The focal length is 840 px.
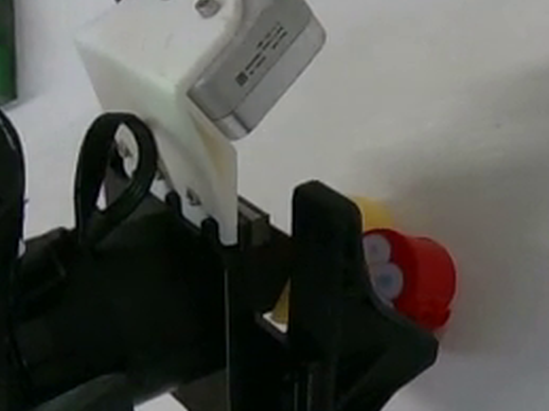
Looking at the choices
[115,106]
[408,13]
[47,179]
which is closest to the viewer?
[115,106]

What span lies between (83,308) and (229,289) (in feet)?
0.132

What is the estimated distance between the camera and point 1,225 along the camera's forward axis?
0.561 feet

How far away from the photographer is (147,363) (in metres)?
0.245

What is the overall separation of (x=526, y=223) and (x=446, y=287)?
0.042m

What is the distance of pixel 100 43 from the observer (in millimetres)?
225

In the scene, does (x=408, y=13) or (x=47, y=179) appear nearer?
(x=408, y=13)

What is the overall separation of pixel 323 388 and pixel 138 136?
9.3cm

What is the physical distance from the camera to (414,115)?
367 millimetres

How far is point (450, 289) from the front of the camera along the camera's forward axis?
336 millimetres

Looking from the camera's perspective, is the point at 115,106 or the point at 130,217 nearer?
the point at 115,106

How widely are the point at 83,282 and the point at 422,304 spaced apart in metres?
0.138

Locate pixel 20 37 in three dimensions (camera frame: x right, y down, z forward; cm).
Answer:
(-15.6, -10.4, 56.1)

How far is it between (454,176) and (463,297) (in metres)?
0.051

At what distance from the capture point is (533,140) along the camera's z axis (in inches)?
12.94

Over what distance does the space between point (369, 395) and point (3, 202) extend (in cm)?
16.4

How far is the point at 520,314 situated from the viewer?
1.053 feet

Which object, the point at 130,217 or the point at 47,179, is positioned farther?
the point at 47,179

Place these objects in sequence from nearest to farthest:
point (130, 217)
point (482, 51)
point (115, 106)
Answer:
point (115, 106), point (130, 217), point (482, 51)

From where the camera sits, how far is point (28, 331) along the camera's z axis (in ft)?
0.751

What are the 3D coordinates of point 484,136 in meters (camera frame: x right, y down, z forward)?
(0.087, -0.029, 0.343)

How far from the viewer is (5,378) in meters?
0.203

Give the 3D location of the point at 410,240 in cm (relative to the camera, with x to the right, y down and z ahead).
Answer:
(5.4, 1.4, 32.8)
